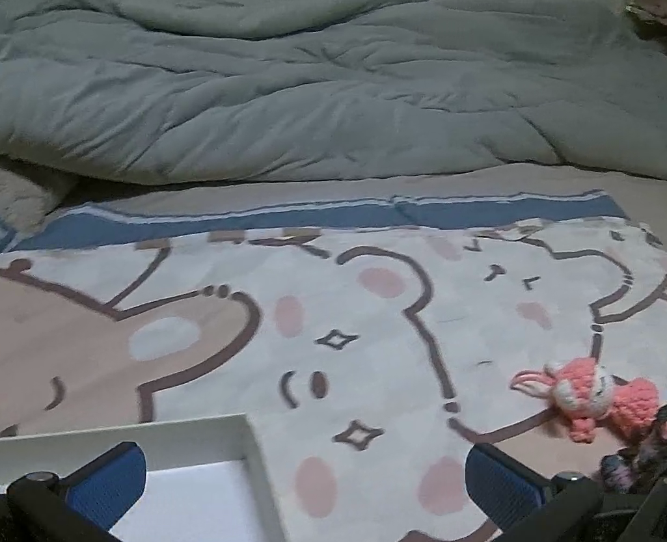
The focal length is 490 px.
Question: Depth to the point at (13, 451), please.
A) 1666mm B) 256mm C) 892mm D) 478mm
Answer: B)

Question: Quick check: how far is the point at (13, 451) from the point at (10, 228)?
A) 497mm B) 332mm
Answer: B)

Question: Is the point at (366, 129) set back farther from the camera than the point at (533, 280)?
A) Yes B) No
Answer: A)

